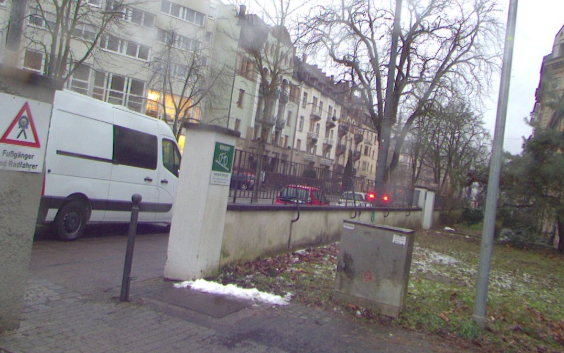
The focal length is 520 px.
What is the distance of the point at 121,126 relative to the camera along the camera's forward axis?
31.4ft

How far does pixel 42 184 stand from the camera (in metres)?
3.95

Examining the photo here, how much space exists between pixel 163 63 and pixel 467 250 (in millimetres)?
31739

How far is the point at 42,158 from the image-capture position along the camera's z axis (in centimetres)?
388

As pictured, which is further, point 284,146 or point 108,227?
point 284,146

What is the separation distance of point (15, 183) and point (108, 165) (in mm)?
5605

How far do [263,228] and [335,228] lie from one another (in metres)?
3.76

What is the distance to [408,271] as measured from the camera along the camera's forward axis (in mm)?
5884

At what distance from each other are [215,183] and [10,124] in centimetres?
299

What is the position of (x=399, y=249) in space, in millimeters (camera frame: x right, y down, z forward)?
(1316, 788, 5913)

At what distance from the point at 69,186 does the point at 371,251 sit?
505cm

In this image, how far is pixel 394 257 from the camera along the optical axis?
5.93 metres

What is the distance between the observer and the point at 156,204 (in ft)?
35.0

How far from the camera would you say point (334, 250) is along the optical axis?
10.3 metres

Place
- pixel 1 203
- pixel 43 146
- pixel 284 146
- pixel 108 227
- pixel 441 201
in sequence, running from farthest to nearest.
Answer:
1. pixel 284 146
2. pixel 441 201
3. pixel 108 227
4. pixel 43 146
5. pixel 1 203

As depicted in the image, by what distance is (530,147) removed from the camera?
1799cm

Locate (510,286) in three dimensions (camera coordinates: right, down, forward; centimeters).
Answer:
(408, 189, 952)

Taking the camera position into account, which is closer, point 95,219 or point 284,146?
point 95,219

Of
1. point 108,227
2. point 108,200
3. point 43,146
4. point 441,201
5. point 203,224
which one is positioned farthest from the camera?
point 441,201

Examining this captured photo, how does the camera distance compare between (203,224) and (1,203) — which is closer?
(1,203)

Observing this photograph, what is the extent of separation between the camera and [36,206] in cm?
391

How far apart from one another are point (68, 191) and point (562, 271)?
1162 cm

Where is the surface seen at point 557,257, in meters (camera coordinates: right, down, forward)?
(8.71, 2.46, 16.87)
